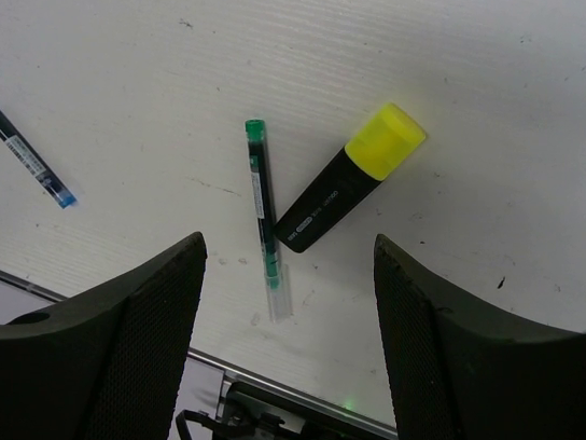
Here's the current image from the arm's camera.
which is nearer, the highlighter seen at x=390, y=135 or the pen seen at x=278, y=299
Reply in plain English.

The nearer one is the highlighter.

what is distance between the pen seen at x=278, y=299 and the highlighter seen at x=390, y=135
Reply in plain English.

Straight line: 5.6 inches.

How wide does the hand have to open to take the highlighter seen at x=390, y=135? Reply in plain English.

Around 1.0 inches, I'd say.

